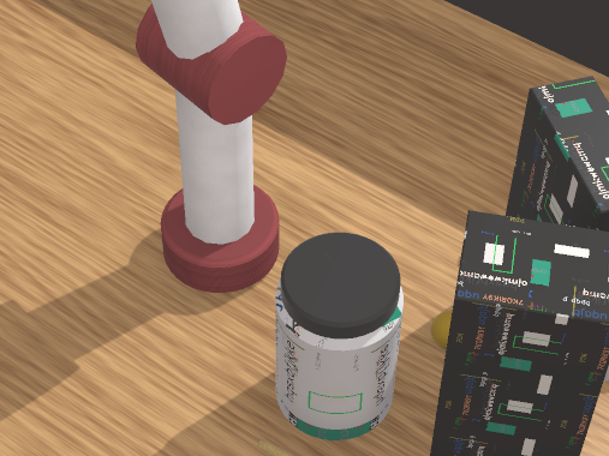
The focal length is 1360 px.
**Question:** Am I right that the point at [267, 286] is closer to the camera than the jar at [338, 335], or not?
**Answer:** Nope

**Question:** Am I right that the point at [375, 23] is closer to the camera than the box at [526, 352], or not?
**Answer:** Nope

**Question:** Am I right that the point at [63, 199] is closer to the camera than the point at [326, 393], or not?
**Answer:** Nope

